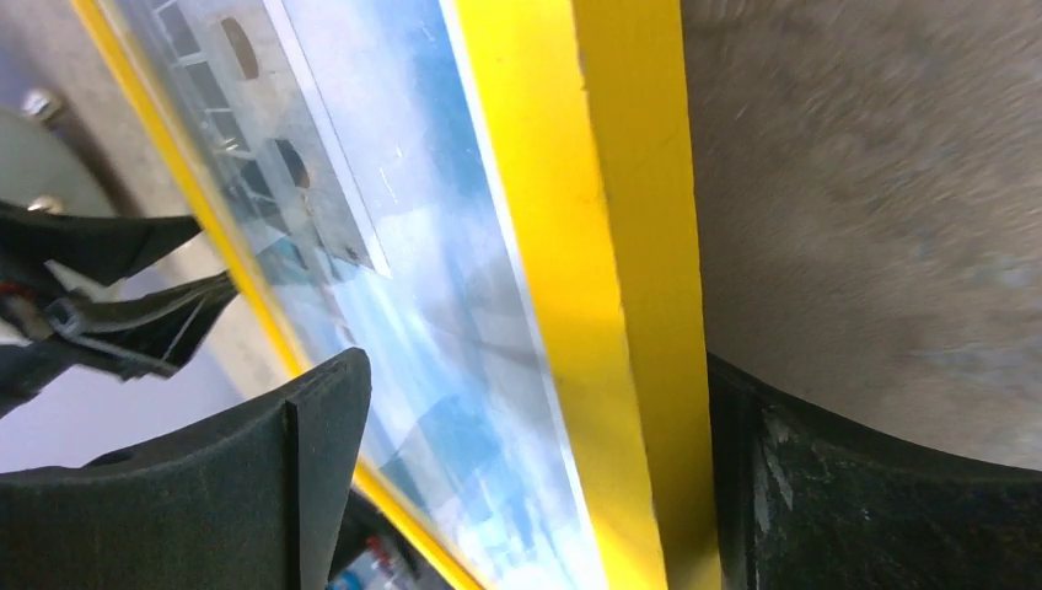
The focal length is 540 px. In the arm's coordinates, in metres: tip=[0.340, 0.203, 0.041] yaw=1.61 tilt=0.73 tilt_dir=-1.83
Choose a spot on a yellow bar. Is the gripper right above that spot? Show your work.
Yellow bar: at (132, 73)
Going straight down, the gripper lands at: (580, 311)
Offset right in the image ≈ -0.281 m
Offset up in the image ≈ 0.021 m
Image right, in the arm's axes = (cos(yaw), sin(yaw)) = (cos(1.61), sin(1.61)) = (-0.039, 0.999)
Image up, in the arm's axes = (-sin(yaw), cos(yaw)) = (-0.999, -0.039)
Move = offset right × image right + offset up × image up = -0.281 × (-0.039, 0.999) + 0.021 × (-0.999, -0.039) = (-0.010, -0.282) m
New position = tip + move = (0.340, 0.203) + (-0.010, -0.282) = (0.330, -0.079) m
Distance to move = √((-0.010)² + (-0.282)²) = 0.282 m
Lined up (within 0.02 m)? 0.282 ≥ 0.02, so no
